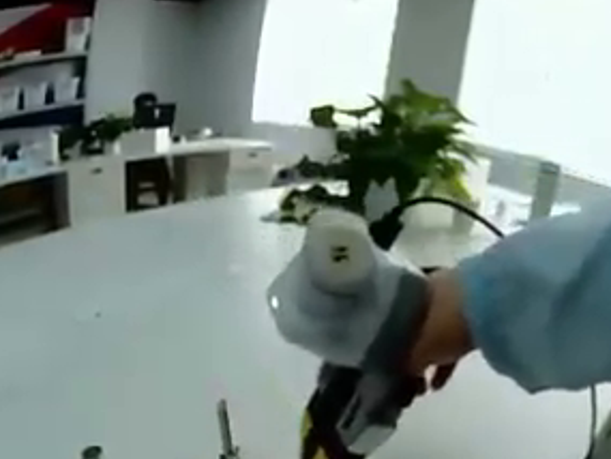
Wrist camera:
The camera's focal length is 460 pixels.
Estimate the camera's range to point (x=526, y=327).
21.6 cm
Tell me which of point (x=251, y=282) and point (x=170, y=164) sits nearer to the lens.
point (x=251, y=282)
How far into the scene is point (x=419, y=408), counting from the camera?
41.0 cm
